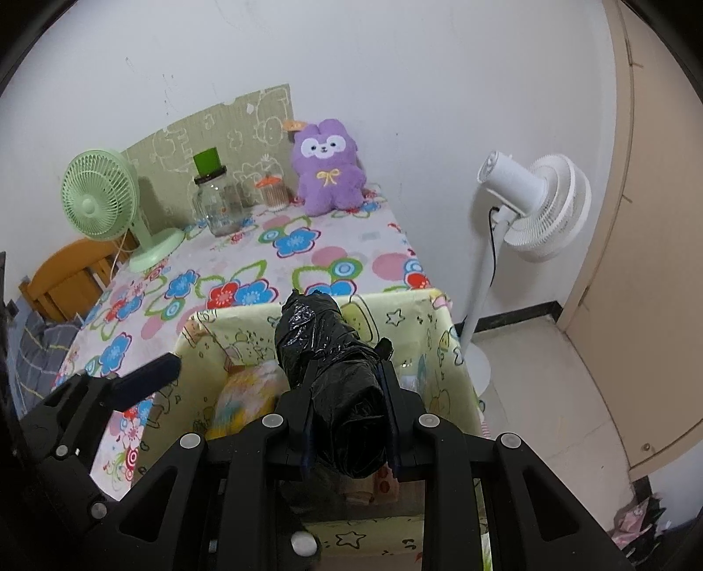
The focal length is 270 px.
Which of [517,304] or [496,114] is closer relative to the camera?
[496,114]

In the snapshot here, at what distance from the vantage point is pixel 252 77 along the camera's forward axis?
412 mm

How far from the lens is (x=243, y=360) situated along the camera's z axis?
0.223 m

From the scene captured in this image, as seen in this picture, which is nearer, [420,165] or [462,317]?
[420,165]

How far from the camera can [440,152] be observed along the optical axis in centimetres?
57.7

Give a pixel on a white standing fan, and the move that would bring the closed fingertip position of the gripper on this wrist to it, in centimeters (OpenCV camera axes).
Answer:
(536, 207), offset (41.9, -24.7, 34.4)

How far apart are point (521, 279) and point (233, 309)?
42.14 inches

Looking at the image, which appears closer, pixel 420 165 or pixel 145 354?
pixel 145 354

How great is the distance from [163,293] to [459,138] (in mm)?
744

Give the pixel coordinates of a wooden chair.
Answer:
(66, 272)

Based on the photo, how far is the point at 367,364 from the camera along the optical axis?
102mm

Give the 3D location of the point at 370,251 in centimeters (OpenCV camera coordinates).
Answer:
(3.1, -7.5, 39.8)

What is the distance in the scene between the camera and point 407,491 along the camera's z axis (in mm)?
142

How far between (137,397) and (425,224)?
743 mm

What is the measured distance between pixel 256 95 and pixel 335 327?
598 millimetres

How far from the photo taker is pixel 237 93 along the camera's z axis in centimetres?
43.2

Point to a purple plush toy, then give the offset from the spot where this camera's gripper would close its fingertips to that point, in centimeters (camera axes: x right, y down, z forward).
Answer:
[330,169], offset (-3.7, -28.7, 34.4)

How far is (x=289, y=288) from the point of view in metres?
0.357

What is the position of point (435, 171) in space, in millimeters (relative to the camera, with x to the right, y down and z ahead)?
(221, -332, 615)

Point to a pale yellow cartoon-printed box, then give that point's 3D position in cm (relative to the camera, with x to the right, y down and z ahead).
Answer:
[409, 316], at (4.2, 1.1, 18.8)

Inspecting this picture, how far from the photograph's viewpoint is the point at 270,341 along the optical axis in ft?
0.663
